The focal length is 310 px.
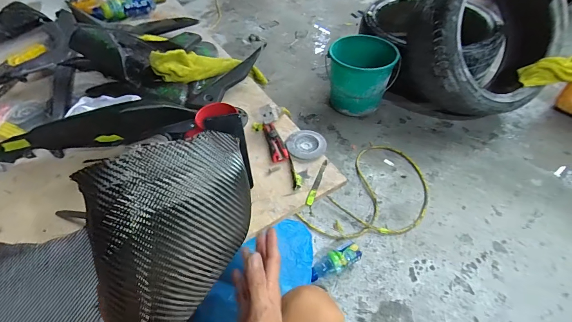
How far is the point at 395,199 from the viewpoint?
3.534ft

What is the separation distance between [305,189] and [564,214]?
0.991m

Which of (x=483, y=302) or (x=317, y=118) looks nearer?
(x=483, y=302)

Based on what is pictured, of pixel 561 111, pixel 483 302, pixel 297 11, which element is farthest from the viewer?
pixel 297 11

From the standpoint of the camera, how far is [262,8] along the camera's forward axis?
84.03 inches

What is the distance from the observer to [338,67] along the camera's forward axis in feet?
4.134

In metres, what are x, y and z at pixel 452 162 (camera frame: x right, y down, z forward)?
(0.626, 0.005, 1.152)

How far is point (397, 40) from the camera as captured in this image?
1.332 m

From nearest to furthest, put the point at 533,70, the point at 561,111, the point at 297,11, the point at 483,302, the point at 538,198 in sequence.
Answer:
the point at 483,302 < the point at 538,198 < the point at 533,70 < the point at 561,111 < the point at 297,11

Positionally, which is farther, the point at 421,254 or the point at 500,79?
the point at 500,79

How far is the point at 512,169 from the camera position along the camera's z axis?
115.1 centimetres

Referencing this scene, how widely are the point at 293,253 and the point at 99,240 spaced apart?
2.153 feet

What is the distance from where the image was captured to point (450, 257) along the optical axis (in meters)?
0.939

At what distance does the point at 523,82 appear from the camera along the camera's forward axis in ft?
4.010

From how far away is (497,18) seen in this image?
1.376 metres

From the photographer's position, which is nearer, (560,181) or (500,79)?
(560,181)

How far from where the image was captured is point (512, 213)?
1034 millimetres

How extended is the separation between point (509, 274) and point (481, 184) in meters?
0.313

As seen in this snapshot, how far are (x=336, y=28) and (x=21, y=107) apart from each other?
1.641 m

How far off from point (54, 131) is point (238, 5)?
5.854 ft

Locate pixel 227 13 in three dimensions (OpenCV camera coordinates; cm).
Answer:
(-39.0, -98.2, 203.9)

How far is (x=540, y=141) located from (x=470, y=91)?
452 mm

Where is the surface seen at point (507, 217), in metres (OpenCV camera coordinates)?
(0.739, 0.190, 1.022)
